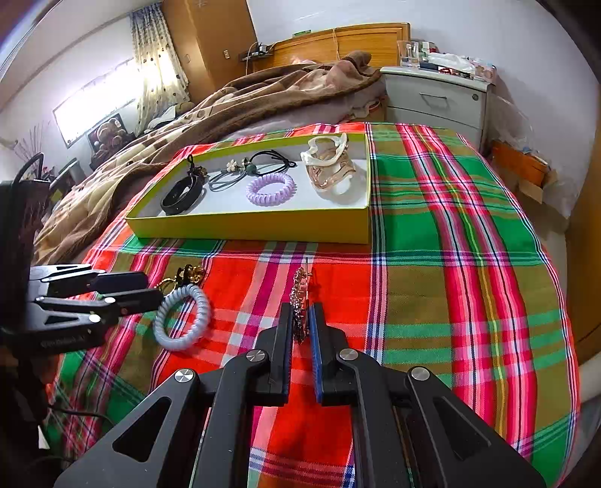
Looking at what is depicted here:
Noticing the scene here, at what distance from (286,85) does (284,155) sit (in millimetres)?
933

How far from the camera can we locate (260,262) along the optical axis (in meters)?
0.17

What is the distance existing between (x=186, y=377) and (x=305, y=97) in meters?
0.72

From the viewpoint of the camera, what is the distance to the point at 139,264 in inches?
8.14

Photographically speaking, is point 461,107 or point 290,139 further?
point 461,107

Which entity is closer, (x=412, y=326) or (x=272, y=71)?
(x=412, y=326)

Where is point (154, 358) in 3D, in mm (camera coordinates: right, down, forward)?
(-104, 77, 131)

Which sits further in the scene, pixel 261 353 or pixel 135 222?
pixel 135 222

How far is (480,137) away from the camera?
519mm

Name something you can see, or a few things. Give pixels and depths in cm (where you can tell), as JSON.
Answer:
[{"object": "lilac coil tie", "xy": [271, 190]}, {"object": "black strap", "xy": [182, 195]}, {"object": "plaid cloth", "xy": [431, 225], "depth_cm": 16.3}, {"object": "rhinestone hair clip", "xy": [301, 300], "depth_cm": 13.5}, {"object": "brown blanket", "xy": [244, 98]}, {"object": "yellow-green tray", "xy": [263, 227], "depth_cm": 17.7}]

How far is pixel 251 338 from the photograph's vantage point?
13.6cm

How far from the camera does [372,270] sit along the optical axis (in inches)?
5.86

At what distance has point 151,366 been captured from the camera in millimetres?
126

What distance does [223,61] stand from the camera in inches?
54.44

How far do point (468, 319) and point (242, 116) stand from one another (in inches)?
26.42

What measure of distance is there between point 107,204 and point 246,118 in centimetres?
44.3

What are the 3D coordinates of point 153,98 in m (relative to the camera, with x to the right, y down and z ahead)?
(-1.526, -1.617, 1.666)

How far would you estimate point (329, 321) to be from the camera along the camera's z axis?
13.3 cm
